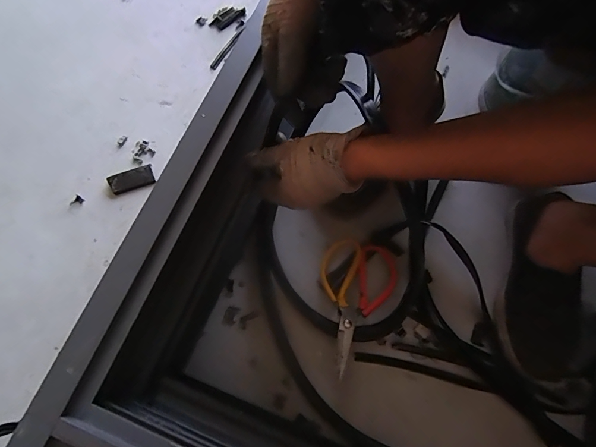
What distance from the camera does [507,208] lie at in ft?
1.789

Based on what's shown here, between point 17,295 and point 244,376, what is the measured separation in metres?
0.346

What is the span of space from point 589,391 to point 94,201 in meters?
0.734

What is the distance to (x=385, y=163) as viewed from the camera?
0.326 meters

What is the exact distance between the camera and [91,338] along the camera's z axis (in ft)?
0.892

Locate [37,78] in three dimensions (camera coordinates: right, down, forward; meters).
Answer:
(-0.460, -0.256, 0.636)

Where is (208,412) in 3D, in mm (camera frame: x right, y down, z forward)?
(-81, 170, 327)

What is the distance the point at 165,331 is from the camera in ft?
1.117

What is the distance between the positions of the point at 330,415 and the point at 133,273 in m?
0.323

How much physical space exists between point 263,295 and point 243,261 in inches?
2.27

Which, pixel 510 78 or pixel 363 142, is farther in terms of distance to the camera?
pixel 510 78

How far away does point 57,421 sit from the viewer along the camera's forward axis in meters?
0.255

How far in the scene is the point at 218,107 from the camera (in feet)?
1.094

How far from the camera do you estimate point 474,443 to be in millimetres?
464

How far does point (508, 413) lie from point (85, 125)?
756mm

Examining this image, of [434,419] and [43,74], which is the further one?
[43,74]

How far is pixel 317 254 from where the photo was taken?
0.539 m

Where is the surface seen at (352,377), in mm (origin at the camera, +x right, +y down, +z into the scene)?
(71, 202, 479)

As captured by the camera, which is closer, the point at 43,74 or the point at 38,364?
the point at 38,364

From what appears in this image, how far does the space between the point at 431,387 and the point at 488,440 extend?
0.092m

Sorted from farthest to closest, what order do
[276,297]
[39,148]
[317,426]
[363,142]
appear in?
1. [39,148]
2. [276,297]
3. [317,426]
4. [363,142]

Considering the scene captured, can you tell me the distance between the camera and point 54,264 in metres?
0.525

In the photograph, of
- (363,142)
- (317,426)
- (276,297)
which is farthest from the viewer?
(276,297)
